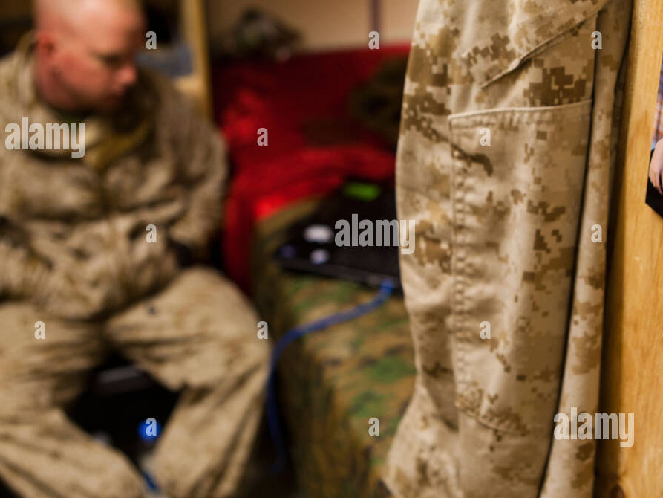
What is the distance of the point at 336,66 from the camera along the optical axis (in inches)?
103

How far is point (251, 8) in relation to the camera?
2681 millimetres

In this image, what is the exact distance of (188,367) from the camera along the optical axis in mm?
1742

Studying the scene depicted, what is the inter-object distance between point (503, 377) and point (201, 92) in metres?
1.58

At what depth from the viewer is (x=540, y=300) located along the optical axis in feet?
2.50

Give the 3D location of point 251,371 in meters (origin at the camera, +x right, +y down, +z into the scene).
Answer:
(-0.18, 0.27, 1.74)

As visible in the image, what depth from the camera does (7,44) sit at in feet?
7.57

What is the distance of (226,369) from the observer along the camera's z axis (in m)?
1.72

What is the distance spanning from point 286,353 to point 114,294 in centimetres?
41

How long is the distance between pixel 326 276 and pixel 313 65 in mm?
1141

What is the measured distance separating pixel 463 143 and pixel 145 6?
6.20 feet

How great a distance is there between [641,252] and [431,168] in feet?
0.77

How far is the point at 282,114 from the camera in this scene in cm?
233

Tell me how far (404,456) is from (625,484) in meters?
0.31

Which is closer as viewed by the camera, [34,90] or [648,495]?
[648,495]

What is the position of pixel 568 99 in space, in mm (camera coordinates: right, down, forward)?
(216, -136, 697)

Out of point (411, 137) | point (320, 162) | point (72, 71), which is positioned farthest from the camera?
point (320, 162)

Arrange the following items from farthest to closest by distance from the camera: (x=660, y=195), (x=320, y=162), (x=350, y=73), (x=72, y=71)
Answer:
1. (x=350, y=73)
2. (x=320, y=162)
3. (x=72, y=71)
4. (x=660, y=195)

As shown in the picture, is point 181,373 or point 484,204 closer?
point 484,204

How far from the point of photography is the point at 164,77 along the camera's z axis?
191cm

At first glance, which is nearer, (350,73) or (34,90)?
(34,90)

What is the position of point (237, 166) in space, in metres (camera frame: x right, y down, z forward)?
(-0.26, -0.23, 2.18)

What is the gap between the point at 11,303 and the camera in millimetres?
1799
